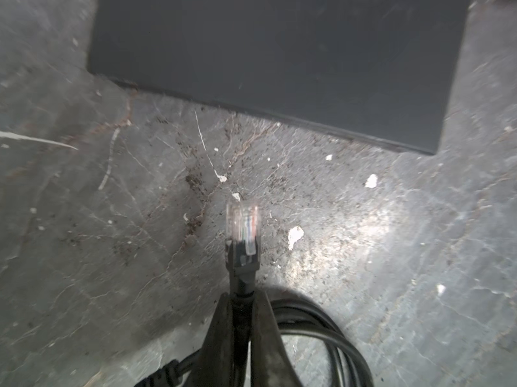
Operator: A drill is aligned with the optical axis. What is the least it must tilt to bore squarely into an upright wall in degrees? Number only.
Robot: 83
